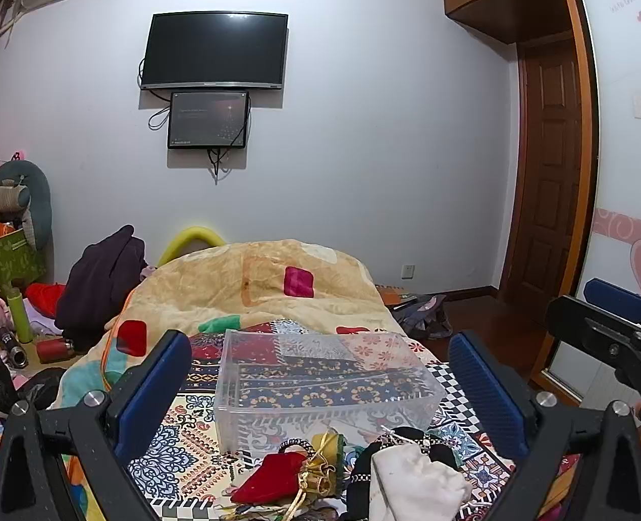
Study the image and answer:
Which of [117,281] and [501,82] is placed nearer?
[117,281]

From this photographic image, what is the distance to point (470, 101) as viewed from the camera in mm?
1744

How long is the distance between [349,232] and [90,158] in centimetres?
153.9

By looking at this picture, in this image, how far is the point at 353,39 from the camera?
56.51 inches

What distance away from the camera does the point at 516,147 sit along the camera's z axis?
74.97 inches

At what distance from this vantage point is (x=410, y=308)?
156.1 cm

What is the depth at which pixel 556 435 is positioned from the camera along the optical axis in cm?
4.9

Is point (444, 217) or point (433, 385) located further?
point (444, 217)

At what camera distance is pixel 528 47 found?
1.53m

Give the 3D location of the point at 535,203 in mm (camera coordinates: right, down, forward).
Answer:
(1521, -384, 1784)

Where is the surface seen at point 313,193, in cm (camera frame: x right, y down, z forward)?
(-4.0, -36.2, 165.9)

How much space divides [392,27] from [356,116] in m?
0.67

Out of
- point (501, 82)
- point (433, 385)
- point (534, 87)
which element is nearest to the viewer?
point (433, 385)

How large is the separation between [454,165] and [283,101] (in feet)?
3.83

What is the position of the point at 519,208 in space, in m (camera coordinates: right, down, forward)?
(1.486, -0.371, 1.950)

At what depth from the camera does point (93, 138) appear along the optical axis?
48.05 inches

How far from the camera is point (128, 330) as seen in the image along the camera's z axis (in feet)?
2.04

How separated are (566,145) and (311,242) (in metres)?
1.79

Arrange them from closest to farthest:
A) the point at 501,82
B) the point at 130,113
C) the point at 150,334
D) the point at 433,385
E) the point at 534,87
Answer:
the point at 433,385, the point at 150,334, the point at 130,113, the point at 534,87, the point at 501,82

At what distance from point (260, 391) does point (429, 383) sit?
22.7cm

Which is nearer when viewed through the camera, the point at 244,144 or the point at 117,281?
the point at 117,281

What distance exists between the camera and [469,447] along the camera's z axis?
1.021 ft

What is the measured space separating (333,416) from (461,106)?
208.9cm
